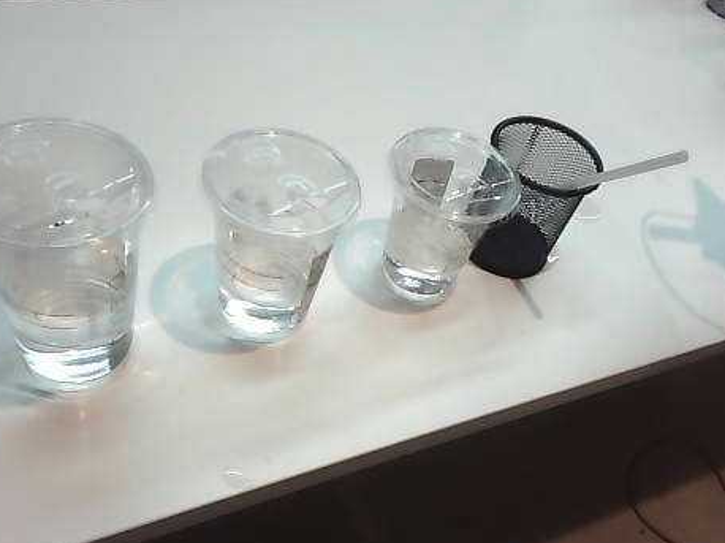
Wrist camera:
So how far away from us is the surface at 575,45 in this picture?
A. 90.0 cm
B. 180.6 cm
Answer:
A.
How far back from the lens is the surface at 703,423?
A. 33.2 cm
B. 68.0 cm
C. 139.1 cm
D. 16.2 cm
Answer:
C.
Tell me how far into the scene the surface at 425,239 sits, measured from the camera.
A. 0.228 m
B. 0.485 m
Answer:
B.
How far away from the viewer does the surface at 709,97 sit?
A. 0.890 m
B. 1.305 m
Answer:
A.
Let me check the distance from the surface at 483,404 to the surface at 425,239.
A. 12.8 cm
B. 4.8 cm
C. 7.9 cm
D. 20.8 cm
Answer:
A.
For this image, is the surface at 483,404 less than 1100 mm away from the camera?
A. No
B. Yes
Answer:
B.
